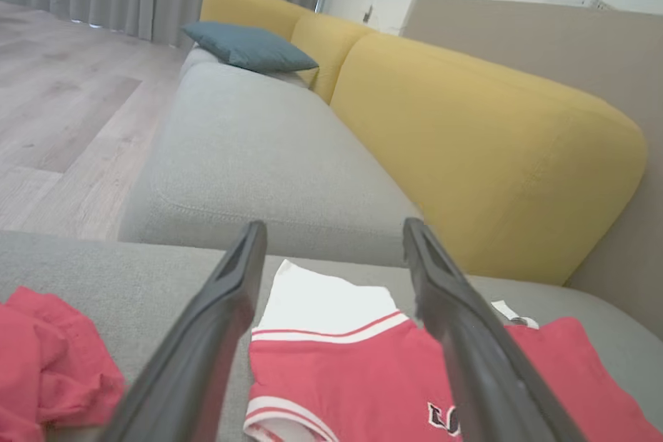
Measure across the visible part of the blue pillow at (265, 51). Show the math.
Real size ≈ 62.6 cm
Edge pixels: (185, 31), (317, 64)
Apparent size = √((317 − 185)² + (64 − 31)²) = 136 px
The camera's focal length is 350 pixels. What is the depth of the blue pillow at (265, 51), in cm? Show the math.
Distance from the camera = focal length × real size / apparent size = 350 × 62.6 / 136 = 161.1 cm
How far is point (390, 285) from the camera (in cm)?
44.2
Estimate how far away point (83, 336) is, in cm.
23.8
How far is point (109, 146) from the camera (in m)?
1.238
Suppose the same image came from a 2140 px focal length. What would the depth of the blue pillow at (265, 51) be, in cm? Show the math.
Distance from the camera = focal length × real size / apparent size = 2140 × 62.6 / 136 = 985.0 cm
